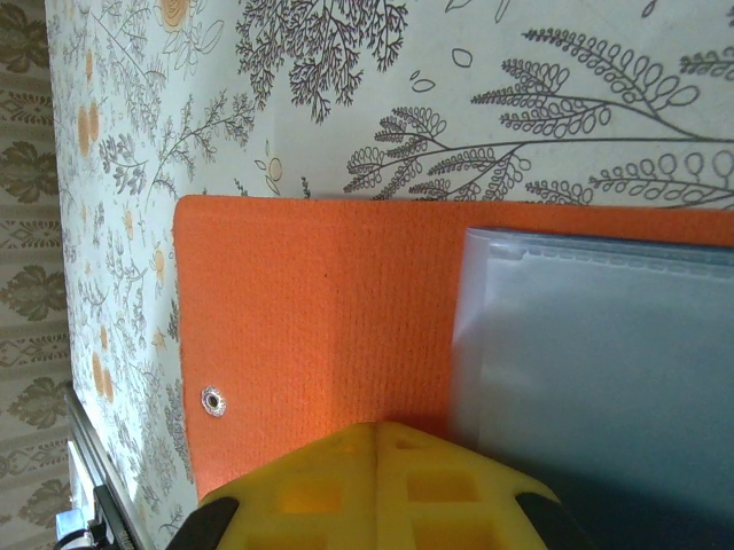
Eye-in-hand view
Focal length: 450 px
### From the camera, how far is point [151, 117] in centimetres? Answer in JSON.
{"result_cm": 22.3}

### Please determine how far apart point [51, 197] and point [231, 367] are. Answer in centimetres. Answer in JSON.
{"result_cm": 54.4}

### Camera distance of point [356, 354] in centimetres? Answer in JSON.
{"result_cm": 9.4}

### Looking at this photo, what's the depth of point [34, 470] in centimetres? Answer in JSON.
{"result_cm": 56.3}

### Camera distance of point [231, 367] in centimetres? Answer in JSON.
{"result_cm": 11.6}

### From the camera, how far is point [51, 197] in centimetres? Answer in JSON.
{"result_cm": 52.4}

### Tell me how far into the scene point [606, 213] sits, measured from the camera. Answer in centimetres. Answer in JSON.
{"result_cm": 6.7}

### Let me check the distance from point [606, 213] to point [151, 117]. Answer in centimetres. Answer in JSON.
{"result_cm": 22.4}

